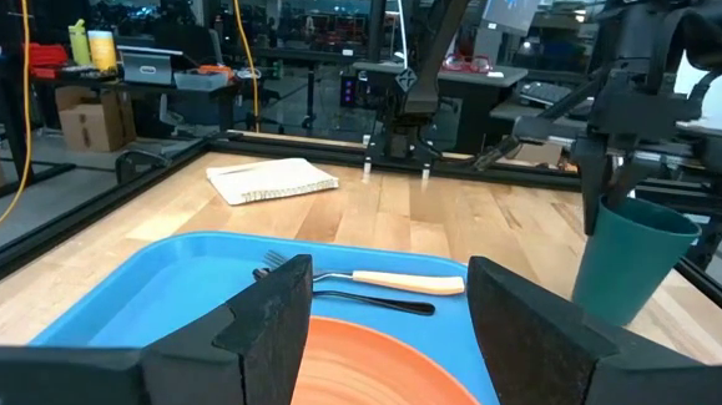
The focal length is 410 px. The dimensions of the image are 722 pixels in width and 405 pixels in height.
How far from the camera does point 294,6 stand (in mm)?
3502

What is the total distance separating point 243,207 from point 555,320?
0.532 m

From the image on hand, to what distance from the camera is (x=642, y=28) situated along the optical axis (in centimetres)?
35.0

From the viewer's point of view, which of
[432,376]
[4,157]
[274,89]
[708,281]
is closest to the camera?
[432,376]

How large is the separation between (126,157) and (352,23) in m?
3.282

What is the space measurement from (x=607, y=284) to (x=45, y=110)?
4036 mm

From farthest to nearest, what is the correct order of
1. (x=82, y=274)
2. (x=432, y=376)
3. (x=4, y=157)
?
(x=4, y=157) > (x=82, y=274) > (x=432, y=376)

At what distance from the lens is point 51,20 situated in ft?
9.783

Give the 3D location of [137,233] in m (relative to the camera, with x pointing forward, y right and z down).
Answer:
(0.466, -0.263, 0.037)

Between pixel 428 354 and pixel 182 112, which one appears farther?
pixel 182 112

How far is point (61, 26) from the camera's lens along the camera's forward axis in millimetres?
3038

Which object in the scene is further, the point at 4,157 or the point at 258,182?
the point at 4,157

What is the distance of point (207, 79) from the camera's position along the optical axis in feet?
6.106

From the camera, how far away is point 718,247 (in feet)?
2.756

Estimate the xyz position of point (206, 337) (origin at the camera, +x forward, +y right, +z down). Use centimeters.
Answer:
(6.1, -2.4, 2.1)

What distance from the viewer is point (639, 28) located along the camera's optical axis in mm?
352

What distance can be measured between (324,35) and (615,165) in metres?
3.519

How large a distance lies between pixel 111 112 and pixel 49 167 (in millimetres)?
620

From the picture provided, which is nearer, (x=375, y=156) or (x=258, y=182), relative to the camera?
(x=258, y=182)

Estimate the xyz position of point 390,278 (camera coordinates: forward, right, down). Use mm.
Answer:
(412, 30, 77)

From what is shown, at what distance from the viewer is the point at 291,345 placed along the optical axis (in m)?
0.083

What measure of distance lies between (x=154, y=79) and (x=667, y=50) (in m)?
1.973

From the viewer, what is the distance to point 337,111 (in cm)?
374.3
